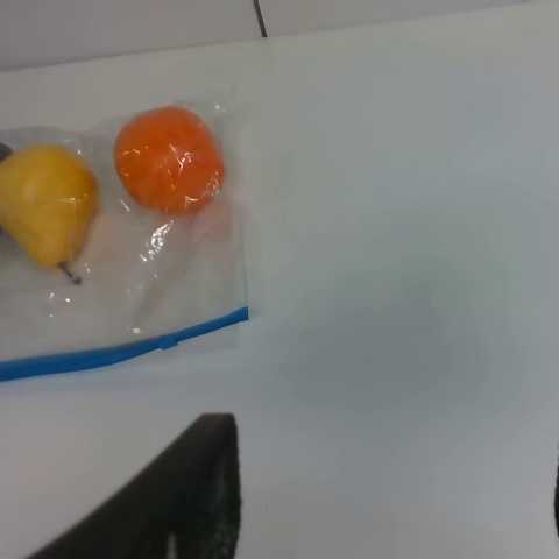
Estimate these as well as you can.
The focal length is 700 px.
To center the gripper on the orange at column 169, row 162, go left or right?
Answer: left
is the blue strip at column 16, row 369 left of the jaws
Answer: Yes
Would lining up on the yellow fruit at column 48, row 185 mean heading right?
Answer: No
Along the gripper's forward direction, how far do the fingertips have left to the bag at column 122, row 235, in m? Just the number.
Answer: 0.390
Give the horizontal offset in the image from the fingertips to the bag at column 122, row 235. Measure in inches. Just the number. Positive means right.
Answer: -7.2
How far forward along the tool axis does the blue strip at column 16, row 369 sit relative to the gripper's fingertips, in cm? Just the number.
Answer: 30.4
